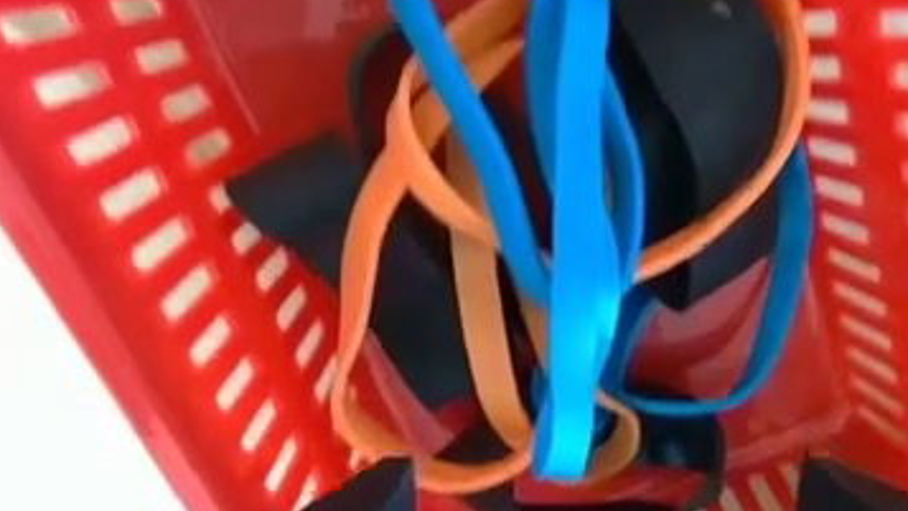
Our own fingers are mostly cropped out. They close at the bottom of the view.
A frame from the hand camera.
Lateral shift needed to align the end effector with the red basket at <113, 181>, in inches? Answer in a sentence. It's 2.4 inches to the left.
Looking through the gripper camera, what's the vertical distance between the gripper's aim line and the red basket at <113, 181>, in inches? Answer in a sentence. Shift 1.6 inches up to line up.
